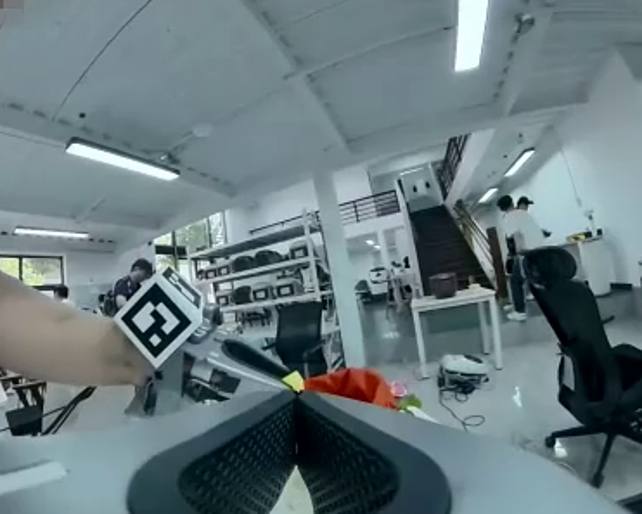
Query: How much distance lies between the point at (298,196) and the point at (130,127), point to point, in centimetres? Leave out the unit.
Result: 366.9
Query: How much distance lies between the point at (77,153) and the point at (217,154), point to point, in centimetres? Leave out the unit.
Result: 162.4
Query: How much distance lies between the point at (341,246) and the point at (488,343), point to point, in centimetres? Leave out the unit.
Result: 211.8
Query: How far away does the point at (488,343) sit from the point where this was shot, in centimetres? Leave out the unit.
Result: 265.4
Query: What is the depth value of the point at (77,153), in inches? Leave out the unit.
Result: 63.1
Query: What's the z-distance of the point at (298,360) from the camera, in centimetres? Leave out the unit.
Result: 214.3
